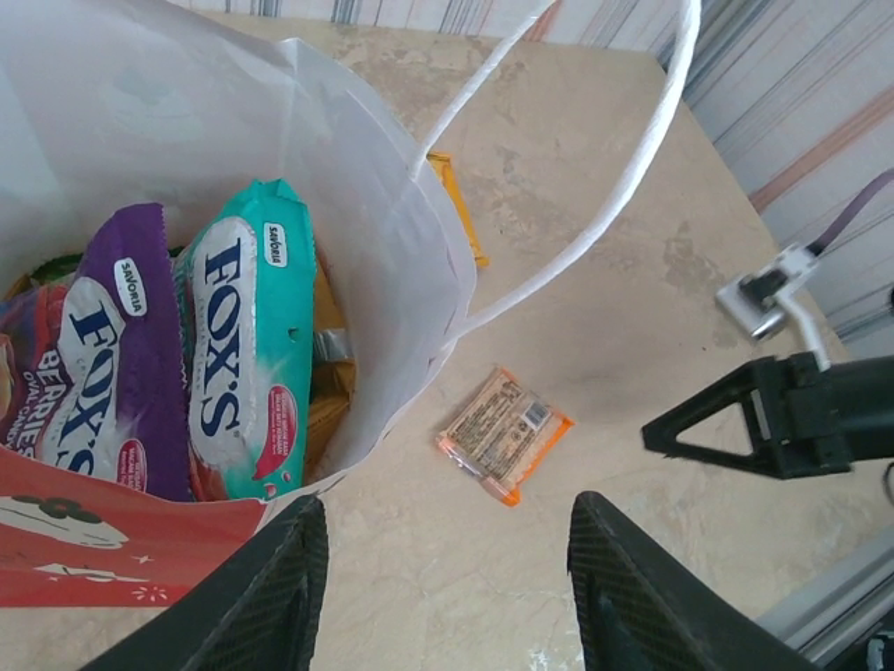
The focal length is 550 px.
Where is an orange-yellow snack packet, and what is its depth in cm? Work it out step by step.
Location: (507, 429)
Opposite edges: (472, 476), (534, 395)
Size in pixels = √((534 - 472)² + (476 - 395)²) = 102 px
Actual size ≈ 8.5 cm
Distance from the camera = focal length × actual size / size in pixels = 550 × 8.5 / 102 = 45.8 cm
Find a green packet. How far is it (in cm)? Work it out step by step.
Location: (243, 278)
Opposite edges: (184, 347), (311, 336)
Size in pixels = √((311 - 184)² + (347 - 336)²) = 127 px
Actual size ≈ 5.2 cm
Distance from the camera = focal length × actual size / size in pixels = 550 × 5.2 / 127 = 22.5 cm
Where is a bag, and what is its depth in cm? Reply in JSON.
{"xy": [169, 108], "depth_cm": 22.8}
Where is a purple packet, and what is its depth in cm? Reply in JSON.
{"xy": [91, 371], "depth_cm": 21.8}
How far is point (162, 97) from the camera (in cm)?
22.2
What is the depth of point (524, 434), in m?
0.435
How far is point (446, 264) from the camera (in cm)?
19.0
